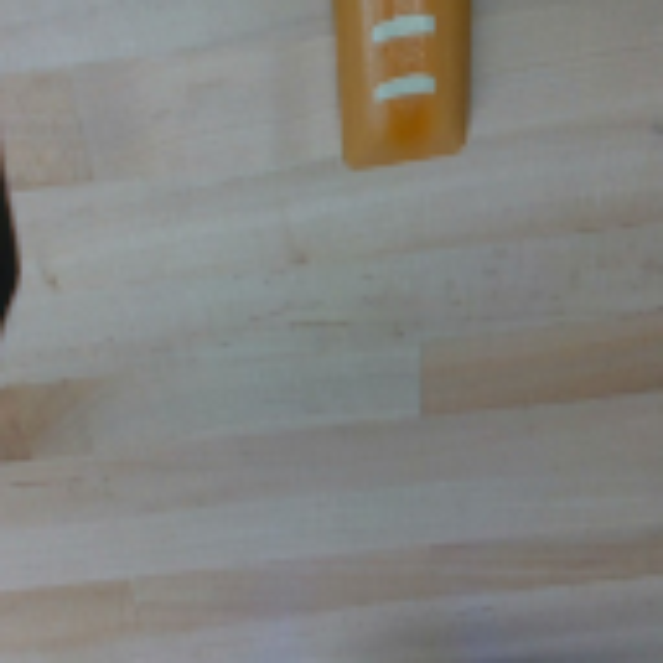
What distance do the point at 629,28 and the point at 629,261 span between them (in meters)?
0.08

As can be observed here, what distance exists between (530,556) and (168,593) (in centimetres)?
21.1

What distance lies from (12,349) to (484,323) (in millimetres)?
218

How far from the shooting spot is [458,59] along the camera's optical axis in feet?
0.72

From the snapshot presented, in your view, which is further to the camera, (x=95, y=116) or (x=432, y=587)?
(x=432, y=587)

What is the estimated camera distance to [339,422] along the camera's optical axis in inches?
12.66

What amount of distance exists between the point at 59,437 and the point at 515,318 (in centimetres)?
22.7

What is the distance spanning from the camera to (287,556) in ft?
1.20

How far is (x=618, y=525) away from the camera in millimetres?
358

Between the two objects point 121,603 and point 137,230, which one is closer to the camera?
point 137,230

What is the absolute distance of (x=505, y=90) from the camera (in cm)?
24.8

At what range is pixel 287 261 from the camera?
28.0 cm

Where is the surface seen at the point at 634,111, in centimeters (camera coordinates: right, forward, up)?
(11.8, 25.3, 6.4)

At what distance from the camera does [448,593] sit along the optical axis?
38.2cm

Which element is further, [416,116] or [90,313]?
[90,313]

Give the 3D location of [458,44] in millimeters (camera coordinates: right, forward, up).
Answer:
(43, 217, 72)

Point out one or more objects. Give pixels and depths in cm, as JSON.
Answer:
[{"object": "toast", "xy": [411, 80], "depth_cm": 21.6}]

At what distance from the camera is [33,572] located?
0.37 m
